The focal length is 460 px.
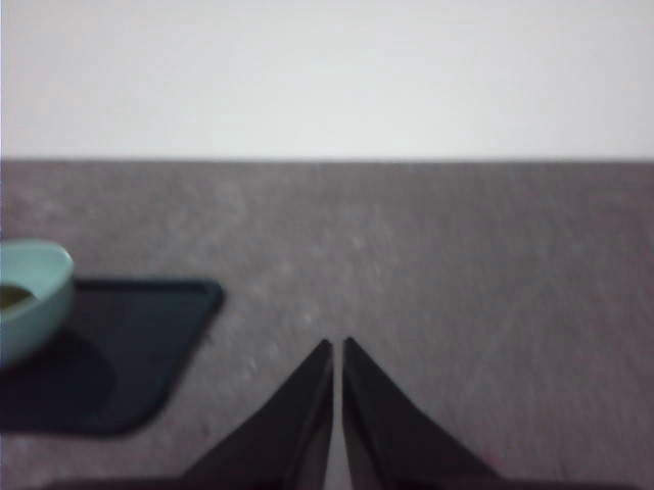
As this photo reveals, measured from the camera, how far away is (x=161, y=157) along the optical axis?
0.749 m

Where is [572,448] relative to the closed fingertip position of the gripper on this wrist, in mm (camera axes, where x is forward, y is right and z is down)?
(127, 127, 81)

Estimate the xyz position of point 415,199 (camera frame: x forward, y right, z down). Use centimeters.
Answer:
(56.6, 9.9, -5.4)

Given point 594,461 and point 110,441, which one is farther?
point 110,441

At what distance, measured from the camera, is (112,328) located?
0.355 meters

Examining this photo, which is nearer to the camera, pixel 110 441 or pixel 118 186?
pixel 110 441

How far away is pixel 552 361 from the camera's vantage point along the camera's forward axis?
309 millimetres

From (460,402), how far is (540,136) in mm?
506

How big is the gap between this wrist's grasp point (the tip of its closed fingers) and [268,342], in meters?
0.224

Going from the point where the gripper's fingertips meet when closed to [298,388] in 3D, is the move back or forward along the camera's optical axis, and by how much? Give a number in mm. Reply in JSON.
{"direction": "back", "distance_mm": 29}

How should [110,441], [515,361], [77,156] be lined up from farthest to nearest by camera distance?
[77,156] → [515,361] → [110,441]

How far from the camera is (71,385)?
30.2 cm

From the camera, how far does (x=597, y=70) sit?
0.614m

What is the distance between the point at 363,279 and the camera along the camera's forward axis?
40.8 cm

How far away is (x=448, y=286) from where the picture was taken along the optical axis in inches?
15.50

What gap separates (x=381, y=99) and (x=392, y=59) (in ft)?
0.181

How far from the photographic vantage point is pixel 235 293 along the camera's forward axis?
1.296 ft

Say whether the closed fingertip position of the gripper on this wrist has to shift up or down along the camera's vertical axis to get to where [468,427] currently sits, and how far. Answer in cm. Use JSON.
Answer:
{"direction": "down", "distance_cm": 7.6}

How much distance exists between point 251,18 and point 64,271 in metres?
0.449

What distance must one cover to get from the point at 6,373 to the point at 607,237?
0.523m

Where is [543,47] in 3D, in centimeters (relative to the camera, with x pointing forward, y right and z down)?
(60.9, 27.3, -25.8)

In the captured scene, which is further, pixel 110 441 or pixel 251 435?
pixel 110 441

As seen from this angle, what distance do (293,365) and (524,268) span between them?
228 millimetres

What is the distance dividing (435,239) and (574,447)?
249 mm

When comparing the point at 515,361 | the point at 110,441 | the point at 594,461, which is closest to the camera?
the point at 594,461

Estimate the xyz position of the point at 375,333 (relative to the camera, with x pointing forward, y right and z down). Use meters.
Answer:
(0.342, 0.030, 0.067)

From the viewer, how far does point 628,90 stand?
24.42 inches
